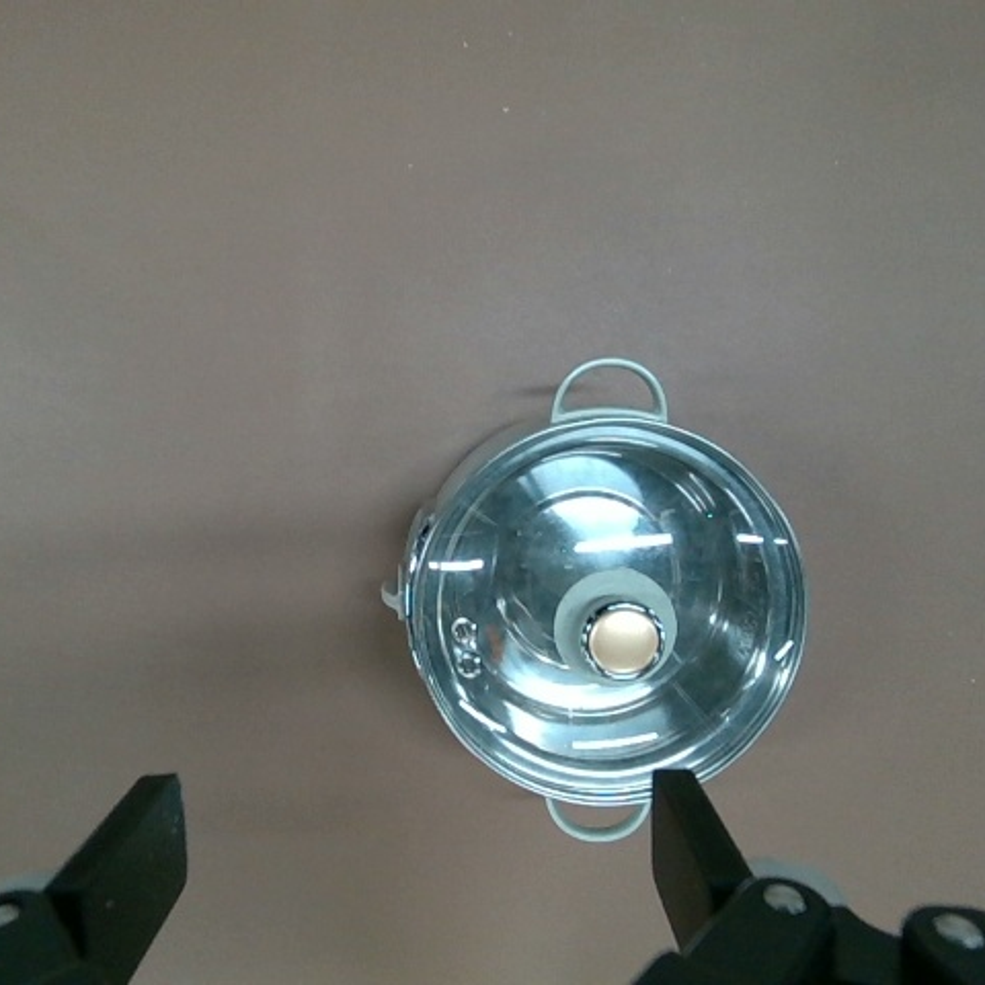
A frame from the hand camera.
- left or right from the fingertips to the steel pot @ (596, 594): right
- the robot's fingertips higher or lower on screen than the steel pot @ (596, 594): lower
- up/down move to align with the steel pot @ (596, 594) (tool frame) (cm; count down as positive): 2.9
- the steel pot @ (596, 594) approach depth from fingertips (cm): 28.3
